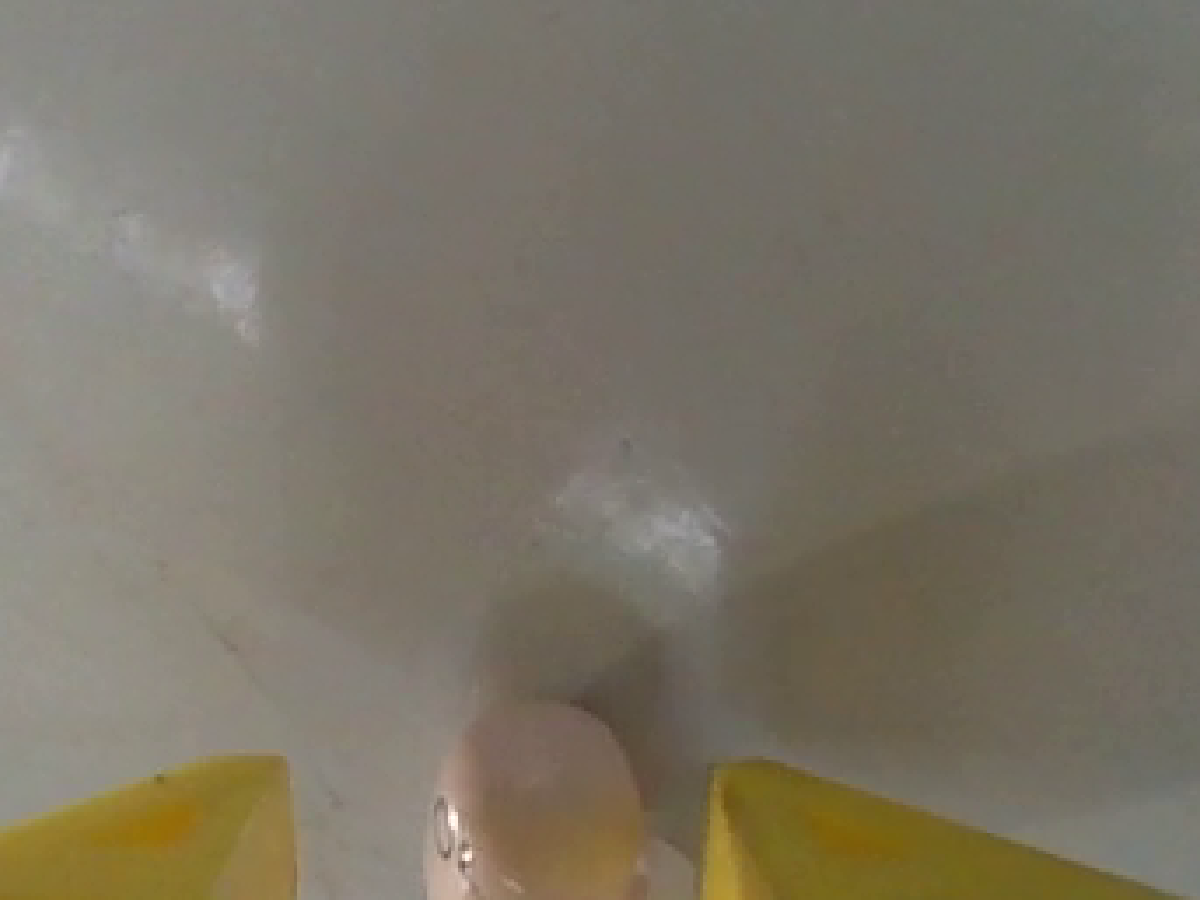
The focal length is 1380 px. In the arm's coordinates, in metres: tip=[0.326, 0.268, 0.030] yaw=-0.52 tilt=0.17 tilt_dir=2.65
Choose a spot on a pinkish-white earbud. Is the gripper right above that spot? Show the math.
Pinkish-white earbud: pixel (547, 873)
Going straight down, the gripper lands at: (495, 822)
Offset right in the picture ~ 0.004 m
Offset up in the picture ~ 0.001 m
Picture right, in the arm's axes = (cos(yaw), sin(yaw)) = (cos(-0.52), sin(-0.52)) = (0.868, -0.497)
Picture up, in the arm's axes = (-sin(yaw), cos(yaw)) = (0.497, 0.868)
Move = offset right * picture right + offset up * picture up = 0.004 * (0.868, -0.497) + 0.001 * (0.497, 0.868) = (0.004, -0.001) m
Goal = tip + move = (0.326, 0.268) + (0.004, -0.001) = (0.330, 0.267) m
Length of the move = sqrt(0.004**2 + (-0.001)**2) = 0.004 m
Lined up (within 0.02 m)? 0.004 < 0.02, so yes
